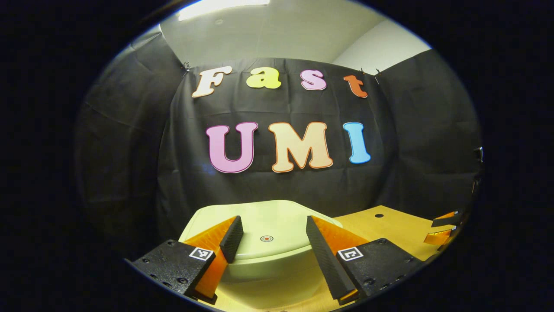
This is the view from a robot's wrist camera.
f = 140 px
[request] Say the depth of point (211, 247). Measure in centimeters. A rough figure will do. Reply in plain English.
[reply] The z-distance from the camera to point (211, 247) is 7 cm.
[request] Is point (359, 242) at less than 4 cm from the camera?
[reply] No.
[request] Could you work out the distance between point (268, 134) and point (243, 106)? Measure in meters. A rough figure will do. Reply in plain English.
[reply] The direct distance between point (268, 134) and point (243, 106) works out to 0.24 m.
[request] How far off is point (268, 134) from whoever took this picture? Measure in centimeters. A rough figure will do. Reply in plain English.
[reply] Looking through the camera, point (268, 134) is about 70 cm away.
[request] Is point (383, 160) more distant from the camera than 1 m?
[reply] No.
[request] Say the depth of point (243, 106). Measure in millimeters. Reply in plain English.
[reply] Point (243, 106) lies at roughly 707 mm from the camera.
